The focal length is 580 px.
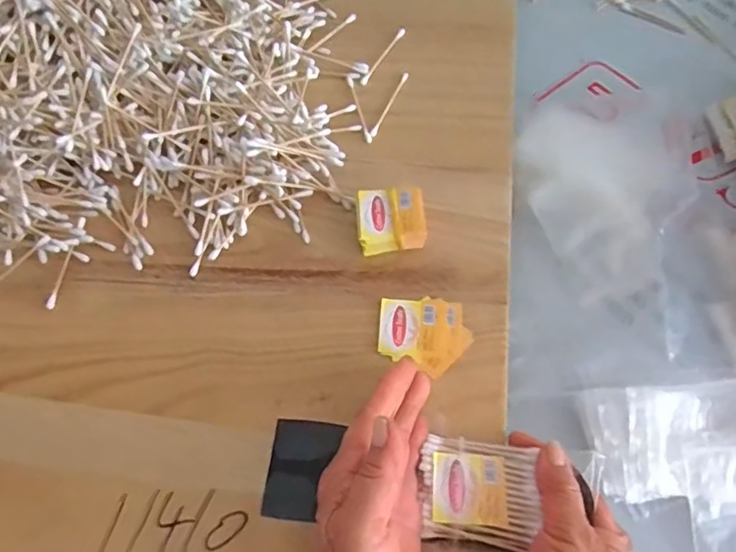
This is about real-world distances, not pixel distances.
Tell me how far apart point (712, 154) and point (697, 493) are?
286mm

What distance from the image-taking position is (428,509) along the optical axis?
1.110 ft

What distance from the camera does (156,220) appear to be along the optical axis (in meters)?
0.443

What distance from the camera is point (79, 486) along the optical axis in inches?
14.45

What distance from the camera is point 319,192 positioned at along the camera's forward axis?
17.35 inches

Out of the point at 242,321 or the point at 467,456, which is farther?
the point at 242,321

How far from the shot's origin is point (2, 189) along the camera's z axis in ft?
1.380

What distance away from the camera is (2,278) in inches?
16.54

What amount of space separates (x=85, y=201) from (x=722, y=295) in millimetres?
481

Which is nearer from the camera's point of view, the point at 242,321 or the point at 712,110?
the point at 242,321

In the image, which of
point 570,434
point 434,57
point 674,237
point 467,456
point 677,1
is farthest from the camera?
point 677,1

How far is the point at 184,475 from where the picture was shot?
365 mm

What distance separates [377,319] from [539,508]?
154 millimetres

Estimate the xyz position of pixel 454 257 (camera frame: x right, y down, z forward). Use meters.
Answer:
(0.063, -0.013, 0.421)

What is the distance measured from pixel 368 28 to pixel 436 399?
0.335 meters

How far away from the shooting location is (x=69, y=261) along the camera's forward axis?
16.77 inches

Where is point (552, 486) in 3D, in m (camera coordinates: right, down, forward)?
(0.105, 0.119, 0.329)

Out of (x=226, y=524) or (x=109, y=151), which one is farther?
(x=109, y=151)

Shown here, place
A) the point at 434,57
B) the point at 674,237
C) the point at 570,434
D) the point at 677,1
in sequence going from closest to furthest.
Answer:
the point at 570,434 < the point at 674,237 < the point at 434,57 < the point at 677,1

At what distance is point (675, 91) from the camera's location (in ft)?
1.762

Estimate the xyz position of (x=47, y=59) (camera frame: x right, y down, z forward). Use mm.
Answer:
(-239, -161, 432)

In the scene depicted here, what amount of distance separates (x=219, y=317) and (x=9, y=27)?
0.260 metres
